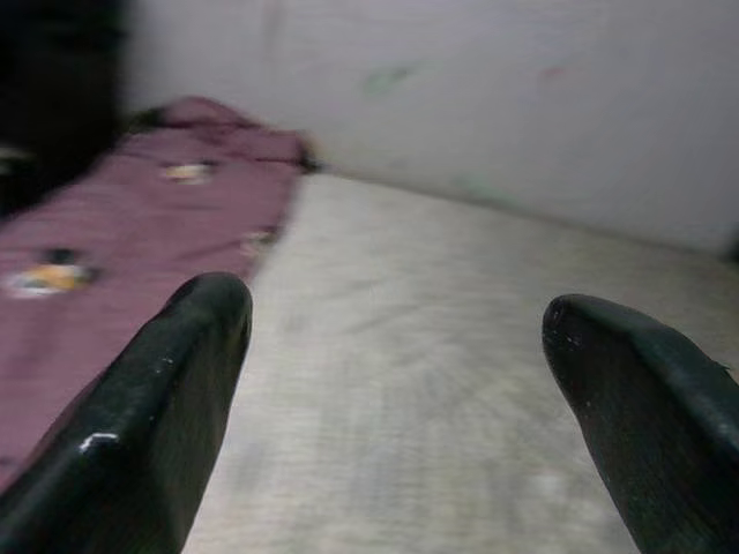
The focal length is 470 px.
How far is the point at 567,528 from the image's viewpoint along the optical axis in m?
0.54

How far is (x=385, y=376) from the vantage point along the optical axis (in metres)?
0.69

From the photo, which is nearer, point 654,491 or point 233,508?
point 654,491

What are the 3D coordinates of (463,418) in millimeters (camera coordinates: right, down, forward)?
(126, 194, 649)

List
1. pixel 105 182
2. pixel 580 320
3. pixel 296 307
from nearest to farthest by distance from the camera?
pixel 580 320 < pixel 296 307 < pixel 105 182

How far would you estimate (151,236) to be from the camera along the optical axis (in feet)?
2.78

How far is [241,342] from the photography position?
0.323 feet

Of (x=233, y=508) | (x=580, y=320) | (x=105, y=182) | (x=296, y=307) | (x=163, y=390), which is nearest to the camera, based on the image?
(x=163, y=390)

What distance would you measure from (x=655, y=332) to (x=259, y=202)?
3.332 feet

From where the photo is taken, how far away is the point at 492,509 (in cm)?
53.8

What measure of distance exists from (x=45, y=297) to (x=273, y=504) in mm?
452

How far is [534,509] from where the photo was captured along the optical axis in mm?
549

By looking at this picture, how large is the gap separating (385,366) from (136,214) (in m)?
0.57

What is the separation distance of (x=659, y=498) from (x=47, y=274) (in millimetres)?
846

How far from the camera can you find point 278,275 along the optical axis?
86.7 centimetres

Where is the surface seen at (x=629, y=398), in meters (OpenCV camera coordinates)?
(0.040, 0.019, 0.072)

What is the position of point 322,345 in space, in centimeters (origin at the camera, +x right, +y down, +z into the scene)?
(-7.6, 10.4, 72.2)

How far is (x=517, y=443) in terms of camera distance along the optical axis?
2.066 feet

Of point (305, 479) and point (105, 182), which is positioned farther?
point (105, 182)

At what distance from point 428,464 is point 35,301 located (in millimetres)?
580

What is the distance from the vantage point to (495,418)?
26.04 inches

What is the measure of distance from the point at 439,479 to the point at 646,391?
0.54 m

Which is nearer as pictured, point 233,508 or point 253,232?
point 233,508
